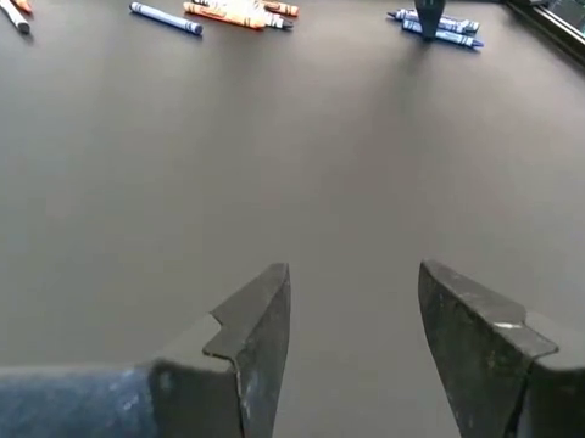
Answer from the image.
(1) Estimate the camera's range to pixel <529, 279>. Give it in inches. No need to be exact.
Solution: The depth is 8 inches.
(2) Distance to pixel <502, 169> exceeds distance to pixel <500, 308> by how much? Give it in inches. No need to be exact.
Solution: By about 8 inches.
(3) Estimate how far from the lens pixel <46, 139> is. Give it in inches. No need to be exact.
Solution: Roughly 10 inches from the viewpoint.
